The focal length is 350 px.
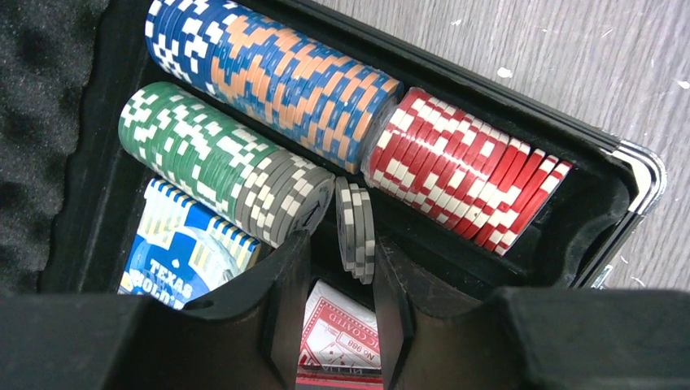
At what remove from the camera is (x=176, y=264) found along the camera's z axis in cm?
17.2

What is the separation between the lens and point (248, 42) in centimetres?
12.9

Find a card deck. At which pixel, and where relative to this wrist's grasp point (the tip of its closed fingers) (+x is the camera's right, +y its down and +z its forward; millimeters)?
(342, 337), offset (2, 46, 9)

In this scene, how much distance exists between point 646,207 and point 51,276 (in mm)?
269

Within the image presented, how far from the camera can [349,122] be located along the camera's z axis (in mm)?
121

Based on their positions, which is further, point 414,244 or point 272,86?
point 414,244

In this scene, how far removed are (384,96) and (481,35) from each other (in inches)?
2.42

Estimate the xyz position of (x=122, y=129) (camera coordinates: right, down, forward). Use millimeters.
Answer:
(-97, -29, 152)

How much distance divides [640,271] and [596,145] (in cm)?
7.0

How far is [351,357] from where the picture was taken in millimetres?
158

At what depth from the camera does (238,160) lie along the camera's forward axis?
139 millimetres

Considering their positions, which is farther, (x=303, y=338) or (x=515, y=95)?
(x=303, y=338)

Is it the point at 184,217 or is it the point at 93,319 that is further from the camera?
the point at 184,217

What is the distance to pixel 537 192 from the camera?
0.11 meters

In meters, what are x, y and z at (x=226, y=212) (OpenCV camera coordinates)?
(-0.049, 0.007, 0.146)

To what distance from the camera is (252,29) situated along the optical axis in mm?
131

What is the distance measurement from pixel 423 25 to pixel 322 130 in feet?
0.24

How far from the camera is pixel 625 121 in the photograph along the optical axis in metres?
0.14
